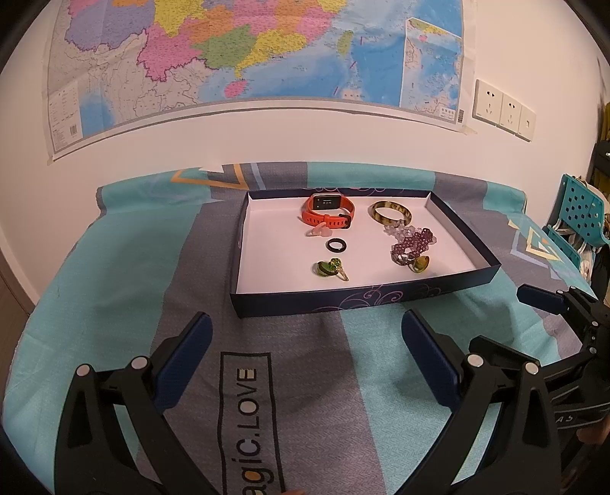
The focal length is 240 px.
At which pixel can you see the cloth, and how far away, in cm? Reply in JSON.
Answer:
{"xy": [126, 267], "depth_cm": 22.5}

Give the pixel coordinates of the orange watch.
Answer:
[328, 213]

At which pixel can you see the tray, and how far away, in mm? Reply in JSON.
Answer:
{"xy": [343, 301], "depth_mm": 193}

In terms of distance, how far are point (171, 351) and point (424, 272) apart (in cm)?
25.1

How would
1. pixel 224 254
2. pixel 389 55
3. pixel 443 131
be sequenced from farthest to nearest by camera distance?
pixel 443 131 > pixel 389 55 > pixel 224 254

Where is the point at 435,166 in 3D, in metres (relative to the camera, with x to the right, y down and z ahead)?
(0.260, -0.161, 0.404)

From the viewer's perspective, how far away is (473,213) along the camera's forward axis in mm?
358

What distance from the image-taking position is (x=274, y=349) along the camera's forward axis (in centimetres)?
17.0

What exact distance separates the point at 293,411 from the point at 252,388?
34 mm

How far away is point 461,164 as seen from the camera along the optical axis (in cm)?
40.3

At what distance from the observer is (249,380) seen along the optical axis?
5.81 inches

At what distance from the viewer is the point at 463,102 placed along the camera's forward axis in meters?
0.321

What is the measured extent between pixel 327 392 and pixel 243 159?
36.2 centimetres

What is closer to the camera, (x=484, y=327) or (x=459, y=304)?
(x=484, y=327)

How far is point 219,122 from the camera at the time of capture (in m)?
0.329

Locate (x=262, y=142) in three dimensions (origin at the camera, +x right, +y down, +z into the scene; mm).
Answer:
(-73, -172, 359)

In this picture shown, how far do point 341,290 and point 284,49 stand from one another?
1.158 ft

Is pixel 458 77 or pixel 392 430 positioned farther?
pixel 458 77

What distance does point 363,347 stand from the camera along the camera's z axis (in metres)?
0.174

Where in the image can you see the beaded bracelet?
[414,244]

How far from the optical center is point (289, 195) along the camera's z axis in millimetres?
326
